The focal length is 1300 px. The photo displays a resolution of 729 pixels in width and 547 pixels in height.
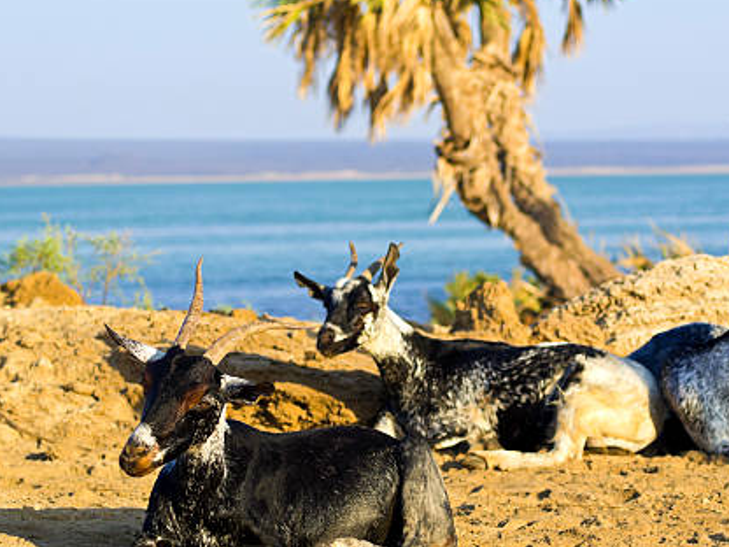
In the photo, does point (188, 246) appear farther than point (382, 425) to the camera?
Yes

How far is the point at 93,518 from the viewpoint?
7280mm

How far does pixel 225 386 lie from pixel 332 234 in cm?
5835

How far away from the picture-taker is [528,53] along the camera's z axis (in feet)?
68.8

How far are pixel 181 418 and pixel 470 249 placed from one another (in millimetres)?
48157

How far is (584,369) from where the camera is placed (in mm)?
8992

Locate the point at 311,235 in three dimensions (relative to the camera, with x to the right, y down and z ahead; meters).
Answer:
(-2.56, -1.81, 62.47)

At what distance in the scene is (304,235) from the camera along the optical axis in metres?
62.6

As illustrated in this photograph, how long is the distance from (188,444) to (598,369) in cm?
413

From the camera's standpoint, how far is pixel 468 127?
19.8 metres

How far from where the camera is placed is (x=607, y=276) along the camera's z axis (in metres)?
19.3

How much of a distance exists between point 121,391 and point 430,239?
50438mm

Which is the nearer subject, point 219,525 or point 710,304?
point 219,525

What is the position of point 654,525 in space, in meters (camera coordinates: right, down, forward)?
(1.58, 1.37, 7.09)

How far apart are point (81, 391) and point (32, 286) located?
3.48 meters

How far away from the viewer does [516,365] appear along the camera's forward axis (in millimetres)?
9128

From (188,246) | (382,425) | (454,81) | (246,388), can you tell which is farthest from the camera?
(188,246)

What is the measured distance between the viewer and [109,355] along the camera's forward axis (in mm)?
10062

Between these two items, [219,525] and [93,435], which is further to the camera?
[93,435]

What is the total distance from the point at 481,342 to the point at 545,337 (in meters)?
1.58

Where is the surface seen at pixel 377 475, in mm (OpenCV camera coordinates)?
(63, 954, 6169)

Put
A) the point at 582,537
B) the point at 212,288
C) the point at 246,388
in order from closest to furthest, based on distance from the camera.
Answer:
the point at 246,388 → the point at 582,537 → the point at 212,288

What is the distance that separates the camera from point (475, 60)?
66.8ft
